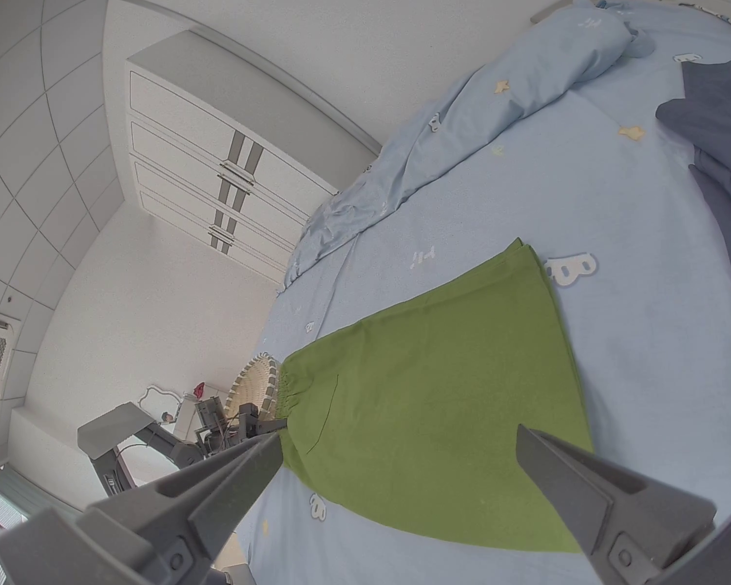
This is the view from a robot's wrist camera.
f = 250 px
Given point (177, 245) and point (363, 326), return the one farther from the camera. Use a full sentence. Answer: Of the pair point (177, 245) and point (363, 326), the one farther out is point (177, 245).
How far into the scene is point (242, 350), counting from the camera? Use a full sentence. Answer: Point (242, 350) appears at a camera distance of 300.5 cm.
What's the range from the camera to point (465, 532)? Use a full sentence. Answer: Point (465, 532) is at a depth of 12.0 cm.
So how far away from us is point (570, 241) in this picture? Use a full sentence. Answer: In camera coordinates, point (570, 241) has a depth of 19.3 cm.
At what distance from the camera does point (505, 504) appear? Use a full sentence. Answer: Measured from the camera, point (505, 504) is 11.0 cm away.
How far is it from point (213, 376) over to point (505, 504)? Use a full sentence. Answer: Measured point to point, point (213, 376) and point (505, 504) are 357.3 cm apart.
Give the depth of point (213, 376) relative to the camera. Use a full sentence. Answer: The estimated depth of point (213, 376) from the camera is 289.7 cm.
